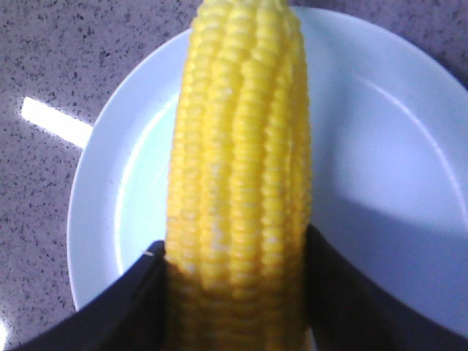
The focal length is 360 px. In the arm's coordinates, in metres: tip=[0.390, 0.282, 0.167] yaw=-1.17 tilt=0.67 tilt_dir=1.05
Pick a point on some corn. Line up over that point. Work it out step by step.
Corn: pixel (239, 197)
Where the gripper would land: (240, 265)
Offset right in the image ≈ 0.010 m
Offset up in the image ≈ 0.021 m
Image right, in the arm's axes = (cos(yaw), sin(yaw)) = (cos(-1.17), sin(-1.17)) = (0.390, -0.921)
Image up, in the arm's axes = (-sin(yaw), cos(yaw)) = (0.921, 0.390)
Move = offset right × image right + offset up × image up = 0.010 × (0.390, -0.921) + 0.021 × (0.921, 0.390) = (0.023, -0.001) m
Target = tip + move = (0.390, 0.282) + (0.023, -0.001) = (0.413, 0.281) m
Length of the move = √(0.023² + (-0.001)²) = 0.023 m
Lined up before moving (within 0.02 m)? 0.023 ≥ 0.02, so no
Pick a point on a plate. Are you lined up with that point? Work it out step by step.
Plate: pixel (389, 111)
Where the gripper would land: (240, 265)
Offset right in the image ≈ 0.046 m
Offset up in the image ≈ 0.053 m
Image right, in the arm's axes = (cos(yaw), sin(yaw)) = (cos(-1.17), sin(-1.17)) = (0.390, -0.921)
Image up, in the arm's axes = (-sin(yaw), cos(yaw)) = (0.921, 0.390)
Move = offset right × image right + offset up × image up = 0.046 × (0.390, -0.921) + 0.053 × (0.921, 0.390) = (0.067, -0.022) m
Target = tip + move = (0.390, 0.282) + (0.067, -0.022) = (0.457, 0.260) m
Length of the move = √(0.067² + (-0.022)²) = 0.071 m
Lined up (within 0.02 m)? 0.071 ≥ 0.02, so no
